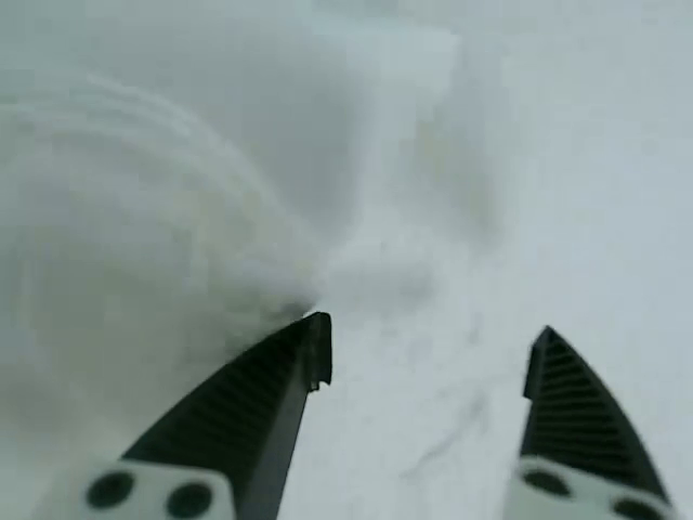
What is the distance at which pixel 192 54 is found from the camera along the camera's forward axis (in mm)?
133

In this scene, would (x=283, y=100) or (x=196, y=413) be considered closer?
(x=196, y=413)

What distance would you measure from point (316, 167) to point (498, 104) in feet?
0.181

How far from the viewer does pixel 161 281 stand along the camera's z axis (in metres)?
0.135

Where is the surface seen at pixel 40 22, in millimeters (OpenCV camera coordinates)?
(-85, -64, 129)

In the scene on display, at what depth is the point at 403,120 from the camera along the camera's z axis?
0.459 ft

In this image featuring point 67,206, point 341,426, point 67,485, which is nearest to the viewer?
point 67,485

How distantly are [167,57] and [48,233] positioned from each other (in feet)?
0.186

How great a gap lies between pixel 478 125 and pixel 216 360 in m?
0.103

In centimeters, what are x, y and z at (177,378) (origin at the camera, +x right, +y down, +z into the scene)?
(-5.4, 3.5, 14.5)

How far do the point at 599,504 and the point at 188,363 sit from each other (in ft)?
0.369

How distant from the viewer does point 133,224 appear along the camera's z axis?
13.3cm

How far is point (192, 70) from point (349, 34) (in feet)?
0.145

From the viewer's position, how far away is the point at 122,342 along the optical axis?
0.454 ft

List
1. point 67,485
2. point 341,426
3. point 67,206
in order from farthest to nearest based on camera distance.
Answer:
point 341,426 → point 67,206 → point 67,485

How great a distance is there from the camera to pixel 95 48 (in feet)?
0.429

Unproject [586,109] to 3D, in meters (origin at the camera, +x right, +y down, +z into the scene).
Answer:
(0.066, -0.043, 0.141)

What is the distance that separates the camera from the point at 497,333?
156 mm

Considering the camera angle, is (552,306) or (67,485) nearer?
(67,485)

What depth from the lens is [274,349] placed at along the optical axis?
4.47 inches

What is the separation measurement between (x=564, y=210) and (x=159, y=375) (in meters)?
0.130

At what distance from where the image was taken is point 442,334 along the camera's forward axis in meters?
0.155
